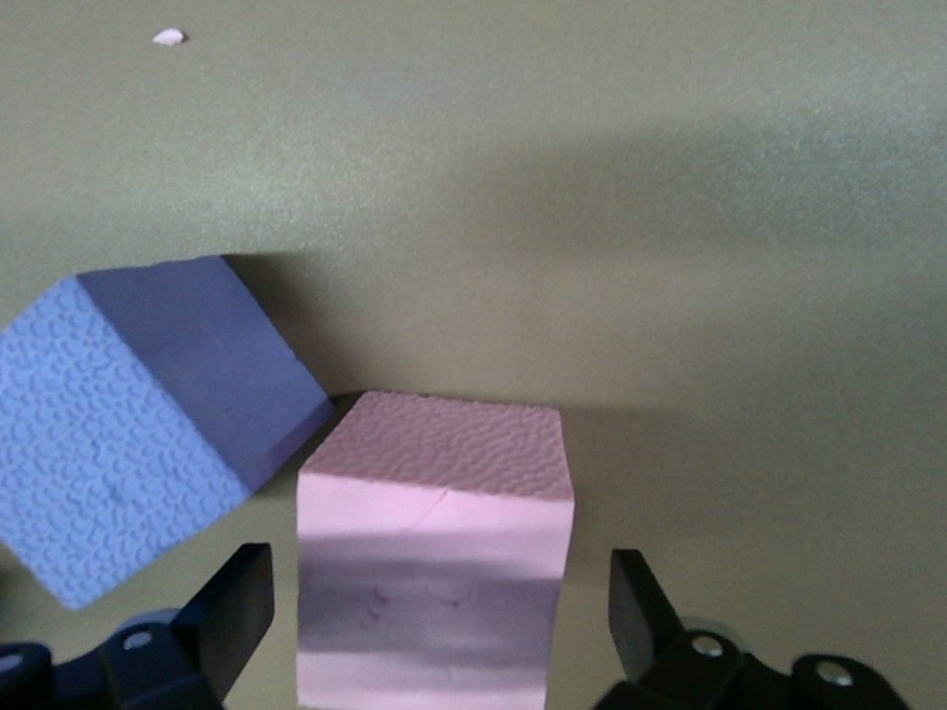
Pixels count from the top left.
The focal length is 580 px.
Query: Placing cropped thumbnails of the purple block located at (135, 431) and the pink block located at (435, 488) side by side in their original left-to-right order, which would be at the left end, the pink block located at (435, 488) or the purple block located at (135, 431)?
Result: The purple block.
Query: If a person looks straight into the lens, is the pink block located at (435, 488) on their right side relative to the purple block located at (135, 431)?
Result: No.
